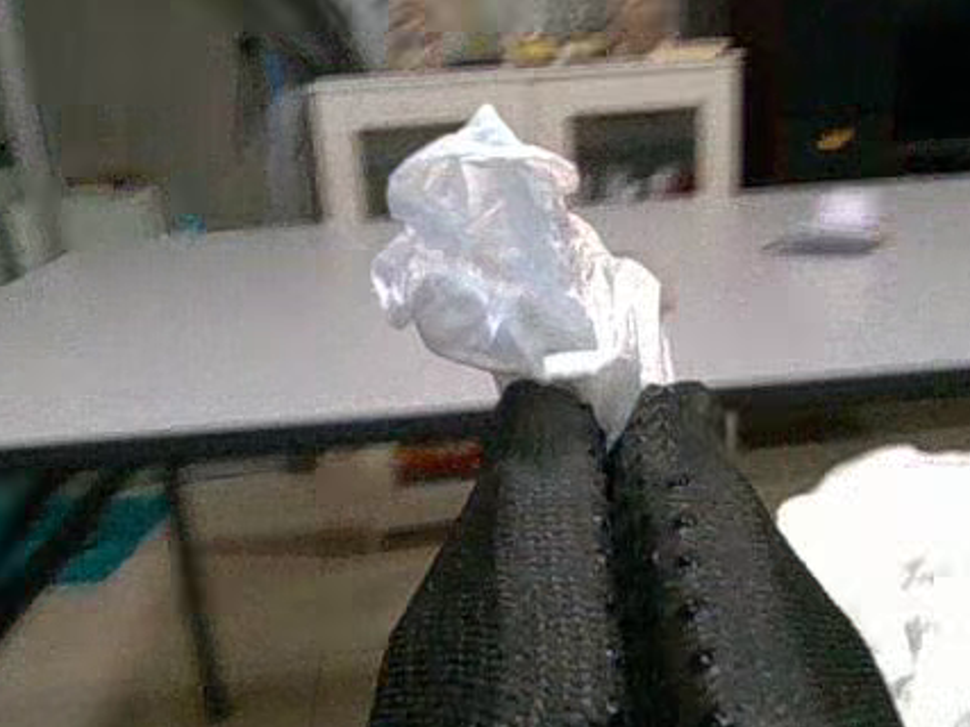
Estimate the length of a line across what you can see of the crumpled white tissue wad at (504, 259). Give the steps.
True size ≈ 4.0 cm
Opposite edges: (391, 178), (671, 379)
Size in the image = sqrt((671 - 391)^2 + (379 - 178)^2) = 345 px
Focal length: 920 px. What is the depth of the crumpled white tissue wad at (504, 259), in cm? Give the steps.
Distance from the camera = focal length * true size / size in the image = 920 * 4.0 / 345 = 10.7 cm
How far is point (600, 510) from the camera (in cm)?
7.3
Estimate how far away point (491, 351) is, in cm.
9.8
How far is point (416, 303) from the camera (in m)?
0.104
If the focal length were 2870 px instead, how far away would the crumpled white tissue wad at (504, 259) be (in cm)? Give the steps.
Distance from the camera = focal length * true size / size in the image = 2870 * 4.0 / 345 = 33.3 cm
